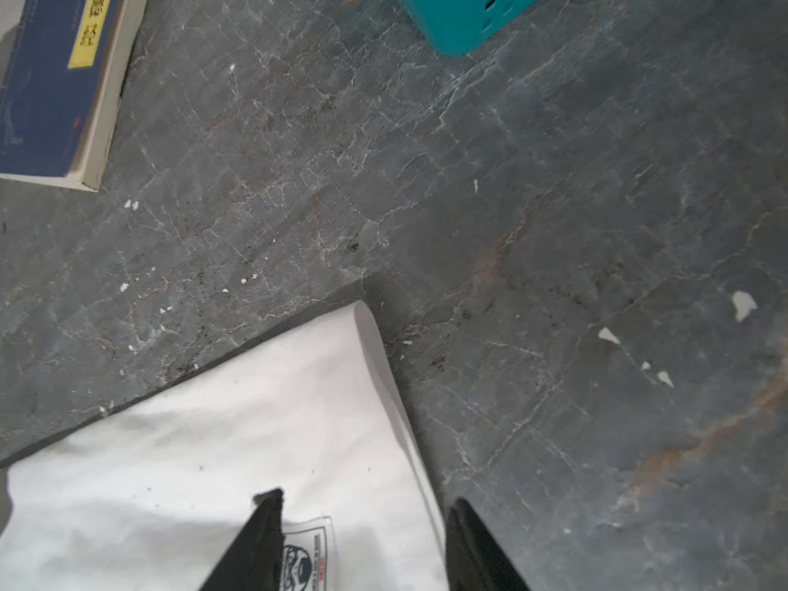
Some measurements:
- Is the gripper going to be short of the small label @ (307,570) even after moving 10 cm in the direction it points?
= Nope
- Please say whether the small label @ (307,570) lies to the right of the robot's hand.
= Nope
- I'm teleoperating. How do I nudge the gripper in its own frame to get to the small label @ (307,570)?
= Left: 2.7 cm, down: 10.8 cm, forward: 4.9 cm
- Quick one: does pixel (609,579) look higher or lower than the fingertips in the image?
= Lower
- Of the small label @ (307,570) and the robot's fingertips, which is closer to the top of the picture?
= The robot's fingertips
